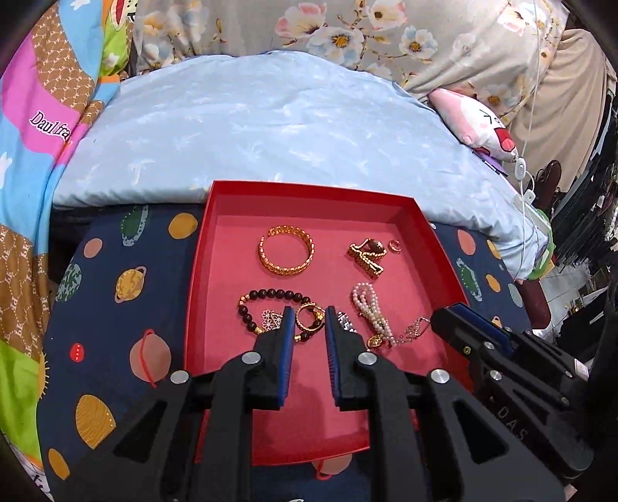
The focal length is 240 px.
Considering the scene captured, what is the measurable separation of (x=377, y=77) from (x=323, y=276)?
97.1cm

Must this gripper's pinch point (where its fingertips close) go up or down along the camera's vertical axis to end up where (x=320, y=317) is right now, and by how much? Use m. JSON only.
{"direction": "down", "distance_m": 0.024}

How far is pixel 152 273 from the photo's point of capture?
196 millimetres

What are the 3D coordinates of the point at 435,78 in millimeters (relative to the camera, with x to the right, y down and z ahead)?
(544, -743, 713)

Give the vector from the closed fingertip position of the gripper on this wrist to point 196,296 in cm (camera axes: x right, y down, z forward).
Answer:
(-8.2, -0.1, 2.9)

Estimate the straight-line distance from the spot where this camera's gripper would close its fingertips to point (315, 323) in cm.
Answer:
7.5

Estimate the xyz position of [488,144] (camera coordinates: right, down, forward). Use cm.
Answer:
(68.4, -40.5, 64.2)

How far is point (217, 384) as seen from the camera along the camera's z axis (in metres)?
0.063

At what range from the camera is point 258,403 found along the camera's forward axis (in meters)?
0.065

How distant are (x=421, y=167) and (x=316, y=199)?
262 millimetres

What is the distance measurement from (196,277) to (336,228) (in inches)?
6.77

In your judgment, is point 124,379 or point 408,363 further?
point 408,363

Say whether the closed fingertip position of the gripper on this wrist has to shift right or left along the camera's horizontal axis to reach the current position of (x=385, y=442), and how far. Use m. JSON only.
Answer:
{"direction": "right", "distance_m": 0.019}

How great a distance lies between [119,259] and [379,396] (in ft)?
0.864

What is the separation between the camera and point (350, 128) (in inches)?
16.33

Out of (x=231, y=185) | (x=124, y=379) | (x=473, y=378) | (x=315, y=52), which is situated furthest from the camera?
(x=315, y=52)

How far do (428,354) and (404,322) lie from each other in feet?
0.146

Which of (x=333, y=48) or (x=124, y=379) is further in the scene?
(x=333, y=48)

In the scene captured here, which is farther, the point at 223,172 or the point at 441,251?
the point at 223,172

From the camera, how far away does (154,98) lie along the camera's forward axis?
1.187ft

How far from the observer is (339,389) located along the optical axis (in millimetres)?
67

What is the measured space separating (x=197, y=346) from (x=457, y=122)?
1009mm

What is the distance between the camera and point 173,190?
0.741 feet

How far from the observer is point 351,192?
0.258m

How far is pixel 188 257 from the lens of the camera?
21.6 cm

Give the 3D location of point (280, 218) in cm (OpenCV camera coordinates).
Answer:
(-3.2, -3.7, 26.6)

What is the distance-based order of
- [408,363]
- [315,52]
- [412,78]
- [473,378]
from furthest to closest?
[412,78], [315,52], [408,363], [473,378]
